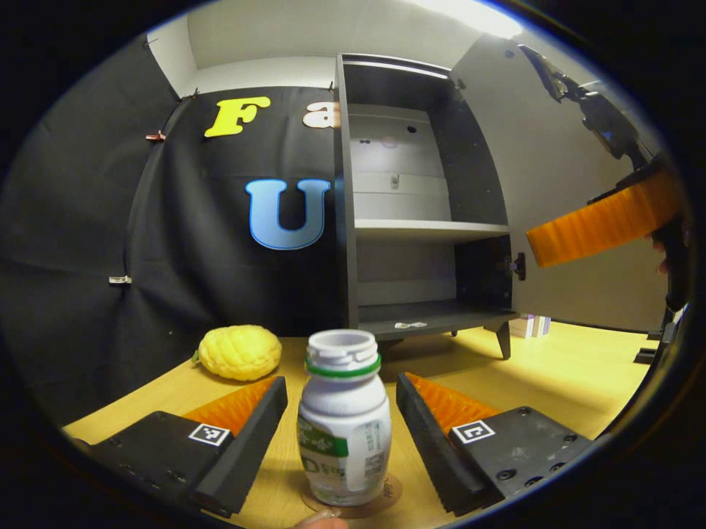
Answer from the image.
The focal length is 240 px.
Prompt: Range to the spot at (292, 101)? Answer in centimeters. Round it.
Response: 88 centimeters.

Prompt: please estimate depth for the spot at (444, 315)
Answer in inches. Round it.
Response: 19 inches.

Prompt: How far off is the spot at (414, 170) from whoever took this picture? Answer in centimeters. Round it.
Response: 72 centimeters.

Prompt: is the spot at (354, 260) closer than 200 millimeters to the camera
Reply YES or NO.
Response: NO.

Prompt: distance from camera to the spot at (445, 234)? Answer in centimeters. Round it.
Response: 48 centimeters.

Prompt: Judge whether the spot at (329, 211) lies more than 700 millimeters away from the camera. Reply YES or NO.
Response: YES.

